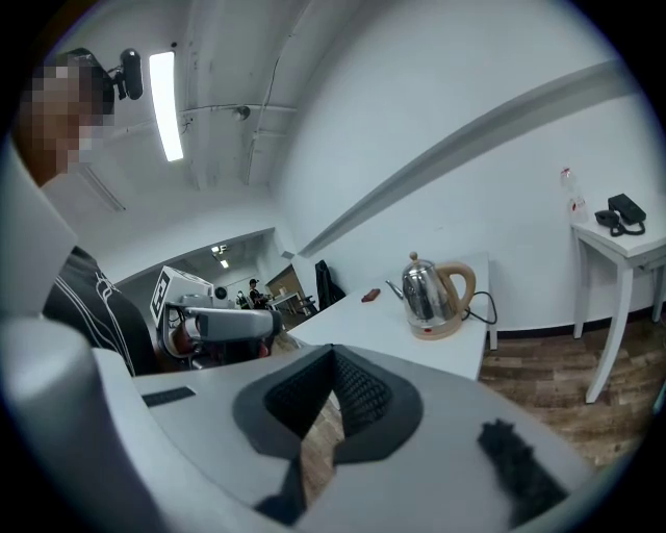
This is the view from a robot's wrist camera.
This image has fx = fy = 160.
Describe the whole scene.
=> A gripper with dark, textured jaws is in the foreground, facing a white table that holds a shiny metal kettle with a tan handle and base. On the left is a person with a blurred face, next to some white and grey equipment, and another person stands far in the background. On the right, a small white table holds a clear bottle and a black device with a cable.
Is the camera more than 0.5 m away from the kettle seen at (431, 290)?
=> nope
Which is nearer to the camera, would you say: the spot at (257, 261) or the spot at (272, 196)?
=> the spot at (272, 196)
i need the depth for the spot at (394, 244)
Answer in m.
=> 1.36 m
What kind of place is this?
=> An indoor room with white walls and a wood-look floor
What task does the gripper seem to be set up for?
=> Probably handling the kettle
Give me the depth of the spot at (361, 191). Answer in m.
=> 1.25 m
